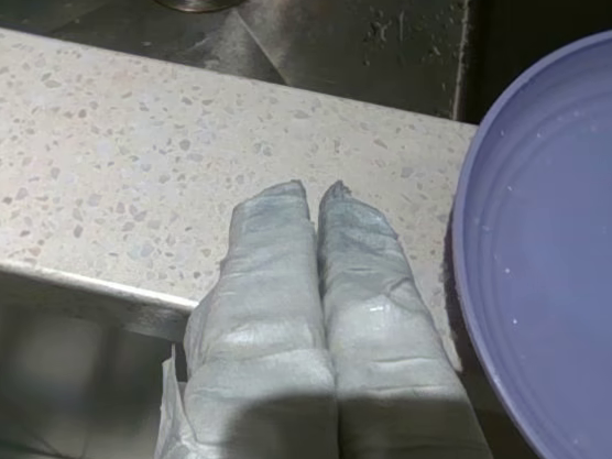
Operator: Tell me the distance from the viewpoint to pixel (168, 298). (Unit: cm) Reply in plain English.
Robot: The distance between the lens and pixel (168, 298) is 23.2 cm.
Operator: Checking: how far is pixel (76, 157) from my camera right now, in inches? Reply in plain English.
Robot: The distance from the camera to pixel (76, 157) is 9.9 in.
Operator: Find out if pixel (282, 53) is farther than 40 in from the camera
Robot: No.
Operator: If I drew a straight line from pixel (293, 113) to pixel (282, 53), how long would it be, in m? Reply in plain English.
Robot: The distance of pixel (293, 113) from pixel (282, 53) is about 0.309 m.
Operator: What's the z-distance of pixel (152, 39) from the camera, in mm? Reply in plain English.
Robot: Seen from the camera, pixel (152, 39) lies at a depth of 557 mm.
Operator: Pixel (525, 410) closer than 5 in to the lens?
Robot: No.
